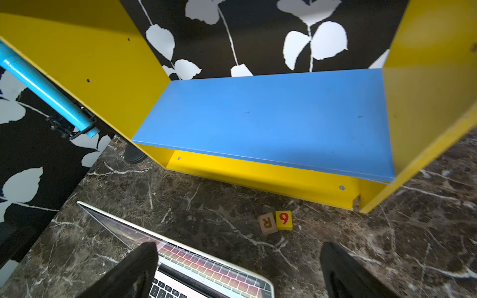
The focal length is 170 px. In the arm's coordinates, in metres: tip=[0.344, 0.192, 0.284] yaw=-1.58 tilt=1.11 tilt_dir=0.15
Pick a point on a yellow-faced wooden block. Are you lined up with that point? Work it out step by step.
Yellow-faced wooden block: pixel (284, 215)
Going straight down, the gripper lands at: (281, 271)
Offset right in the image ≈ 0.020 m
Offset up in the image ≈ 0.084 m
Image right, in the arm's axes = (cos(yaw), sin(yaw)) = (cos(-1.58), sin(-1.58)) = (-0.009, -1.000)
Image up, in the arm's axes = (-sin(yaw), cos(yaw)) = (1.000, -0.009)
Move = offset right * image right + offset up * image up = 0.020 * (-0.009, -1.000) + 0.084 * (1.000, -0.009) = (0.084, -0.021) m
New position = tip + move = (0.344, 0.192) + (0.084, -0.021) = (0.428, 0.171) m
Length of the move = sqrt(0.084^2 + (-0.021)^2) = 0.087 m
Lined up (within 0.02 m)? 0.087 >= 0.02, so no
